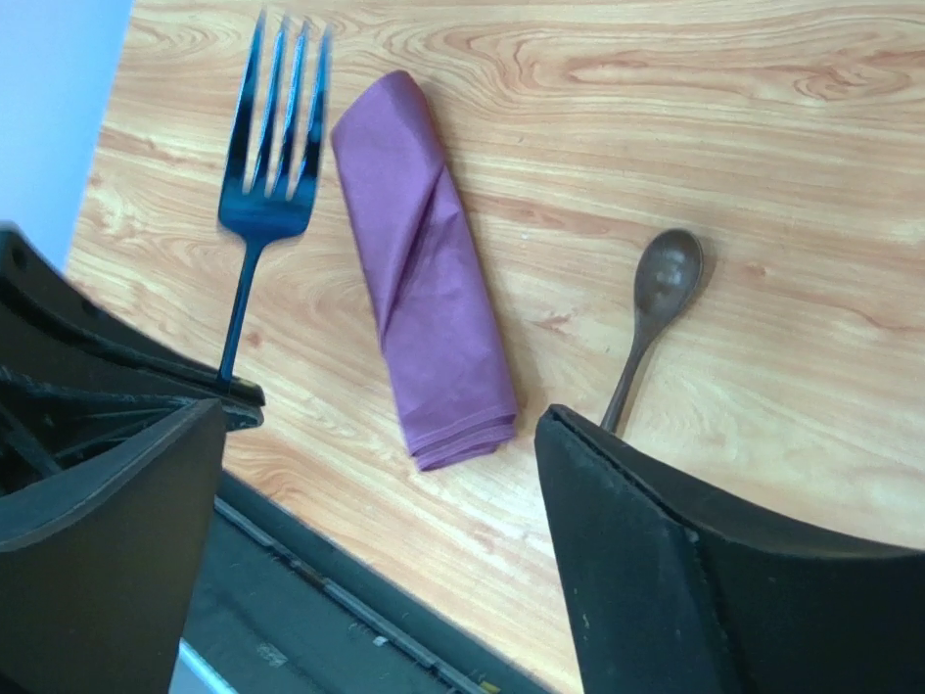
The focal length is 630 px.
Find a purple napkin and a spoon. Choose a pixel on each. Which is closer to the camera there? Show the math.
Purple napkin: at (440, 343), depth ~ 41.5 cm
Spoon: at (671, 261), depth ~ 33.2 cm
Compare the depths: 33.2 < 41.5
Answer: spoon
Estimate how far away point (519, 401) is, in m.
0.40
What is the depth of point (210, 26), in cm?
62.4
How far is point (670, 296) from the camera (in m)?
0.34
